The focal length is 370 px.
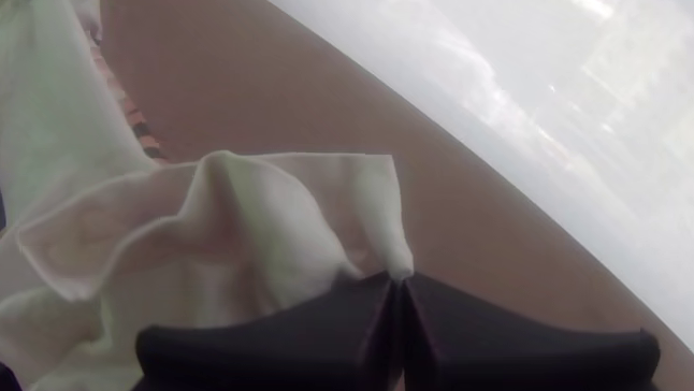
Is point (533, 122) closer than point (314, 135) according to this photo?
No

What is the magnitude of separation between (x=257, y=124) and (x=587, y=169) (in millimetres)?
401

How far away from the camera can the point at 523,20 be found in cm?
36.7

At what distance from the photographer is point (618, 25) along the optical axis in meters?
0.28

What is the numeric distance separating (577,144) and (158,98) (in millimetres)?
461

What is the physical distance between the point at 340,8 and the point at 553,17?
0.38 meters

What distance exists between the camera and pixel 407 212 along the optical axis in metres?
0.23

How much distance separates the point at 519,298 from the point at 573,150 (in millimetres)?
301

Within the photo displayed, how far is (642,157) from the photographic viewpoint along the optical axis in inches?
12.91

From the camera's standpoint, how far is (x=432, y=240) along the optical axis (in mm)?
219

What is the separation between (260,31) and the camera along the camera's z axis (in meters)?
0.30

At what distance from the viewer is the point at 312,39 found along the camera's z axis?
30.1cm

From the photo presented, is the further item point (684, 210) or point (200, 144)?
point (684, 210)

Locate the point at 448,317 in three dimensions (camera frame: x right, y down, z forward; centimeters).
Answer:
(1.7, 2.1, 5.9)

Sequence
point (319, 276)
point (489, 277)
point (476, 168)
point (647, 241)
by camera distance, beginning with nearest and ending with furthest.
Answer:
1. point (319, 276)
2. point (489, 277)
3. point (476, 168)
4. point (647, 241)

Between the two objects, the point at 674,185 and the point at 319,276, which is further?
the point at 674,185

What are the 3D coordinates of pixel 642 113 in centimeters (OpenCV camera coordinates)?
(32.4, -9.1, 30.4)

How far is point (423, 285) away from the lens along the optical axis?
83 millimetres

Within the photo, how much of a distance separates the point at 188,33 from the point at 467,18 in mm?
341

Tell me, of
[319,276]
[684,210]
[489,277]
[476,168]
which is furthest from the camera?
[684,210]

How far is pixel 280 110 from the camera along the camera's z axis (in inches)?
10.20

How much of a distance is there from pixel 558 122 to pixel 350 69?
0.947 feet

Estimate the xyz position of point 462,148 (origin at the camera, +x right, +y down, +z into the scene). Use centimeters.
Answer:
(8.3, -3.4, 25.6)
